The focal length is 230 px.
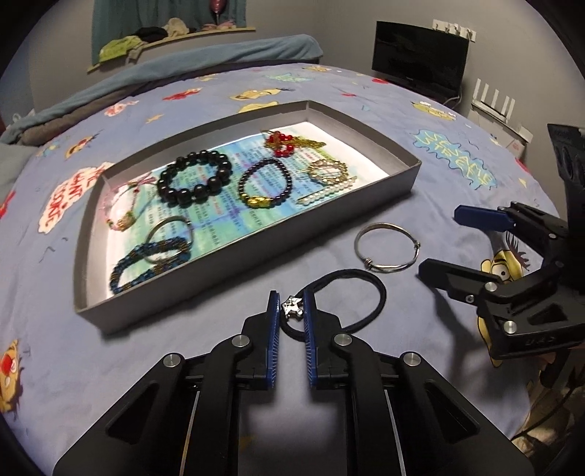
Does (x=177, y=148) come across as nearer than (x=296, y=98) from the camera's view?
Yes

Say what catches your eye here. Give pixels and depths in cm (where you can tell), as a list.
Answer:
- dark TV (419, 55)
- black hair tie (366, 288)
- grey tray (255, 242): 12.5 cm
- silver star charm (292, 307): 12.1 cm
- thin silver bangle (388, 246)

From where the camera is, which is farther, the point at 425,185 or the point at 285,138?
the point at 285,138

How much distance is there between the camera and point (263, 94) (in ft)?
1.415

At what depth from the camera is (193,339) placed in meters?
0.111

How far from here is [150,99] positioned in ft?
1.768

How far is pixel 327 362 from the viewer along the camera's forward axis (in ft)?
0.222

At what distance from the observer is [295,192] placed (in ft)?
0.639

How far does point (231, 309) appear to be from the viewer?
0.125 meters

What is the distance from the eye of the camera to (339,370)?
0.064m

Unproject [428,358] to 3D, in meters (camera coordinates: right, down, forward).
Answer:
(0.078, 0.066, 0.099)

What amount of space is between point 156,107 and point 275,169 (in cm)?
51.4

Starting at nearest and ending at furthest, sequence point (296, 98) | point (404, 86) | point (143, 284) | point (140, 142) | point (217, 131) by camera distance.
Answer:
point (143, 284) < point (217, 131) < point (140, 142) < point (296, 98) < point (404, 86)

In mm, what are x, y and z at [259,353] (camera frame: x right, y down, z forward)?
(-12, 40, 73)

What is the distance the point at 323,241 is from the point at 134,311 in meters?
0.134

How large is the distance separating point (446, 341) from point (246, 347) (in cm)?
11.7

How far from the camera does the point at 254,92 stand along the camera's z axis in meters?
0.448

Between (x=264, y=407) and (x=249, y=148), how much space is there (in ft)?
0.820
